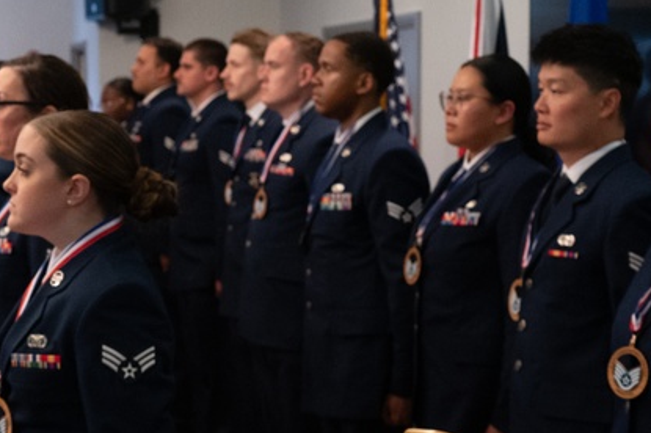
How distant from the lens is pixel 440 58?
6164 millimetres

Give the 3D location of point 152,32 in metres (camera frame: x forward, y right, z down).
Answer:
(8.75, -1.24, -1.33)

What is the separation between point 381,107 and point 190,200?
4.89 ft

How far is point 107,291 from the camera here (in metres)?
2.12

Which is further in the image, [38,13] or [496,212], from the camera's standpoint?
[38,13]

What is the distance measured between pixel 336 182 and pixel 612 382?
171cm

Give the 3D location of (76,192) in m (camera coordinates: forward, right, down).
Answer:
(2.28, -0.46, -0.05)

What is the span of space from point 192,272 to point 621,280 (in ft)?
9.45

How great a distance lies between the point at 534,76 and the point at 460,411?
2058mm

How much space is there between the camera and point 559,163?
139 inches

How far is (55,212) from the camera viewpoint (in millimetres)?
2288

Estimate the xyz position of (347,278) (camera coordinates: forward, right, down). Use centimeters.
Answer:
(376, 7, 19)

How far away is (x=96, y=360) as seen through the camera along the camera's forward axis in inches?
82.0

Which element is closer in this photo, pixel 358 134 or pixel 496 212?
pixel 496 212

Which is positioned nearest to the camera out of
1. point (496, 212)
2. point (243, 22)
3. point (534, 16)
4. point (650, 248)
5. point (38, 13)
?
point (650, 248)

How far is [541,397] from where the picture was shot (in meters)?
2.69

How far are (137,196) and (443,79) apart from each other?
390 centimetres

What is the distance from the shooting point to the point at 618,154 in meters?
2.79

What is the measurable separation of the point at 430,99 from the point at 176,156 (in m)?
1.53

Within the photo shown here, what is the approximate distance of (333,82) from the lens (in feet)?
12.6

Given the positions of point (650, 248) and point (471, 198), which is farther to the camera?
point (471, 198)

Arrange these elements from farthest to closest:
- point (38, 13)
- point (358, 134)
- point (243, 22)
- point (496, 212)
point (38, 13), point (243, 22), point (358, 134), point (496, 212)

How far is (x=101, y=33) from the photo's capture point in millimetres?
8893
